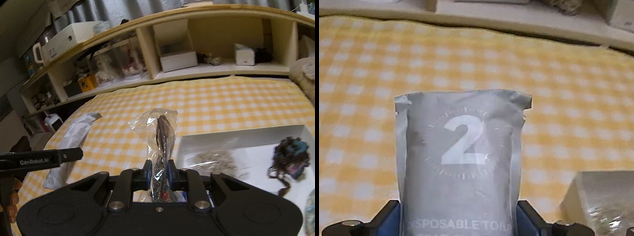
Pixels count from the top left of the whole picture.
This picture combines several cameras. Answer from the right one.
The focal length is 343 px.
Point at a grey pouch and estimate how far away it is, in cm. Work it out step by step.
Location: (459, 174)
Edge pixels: (399, 196), (516, 203)
Size in the image = √((516 − 399)² + (203 − 196)²) = 117 px
Actual size ≈ 5.1 cm
Distance from the camera = focal length × actual size ÷ size in the image = 343 × 5.1 ÷ 117 = 15.0 cm
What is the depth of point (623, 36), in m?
0.690
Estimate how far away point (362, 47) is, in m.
0.540
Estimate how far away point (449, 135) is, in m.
0.159
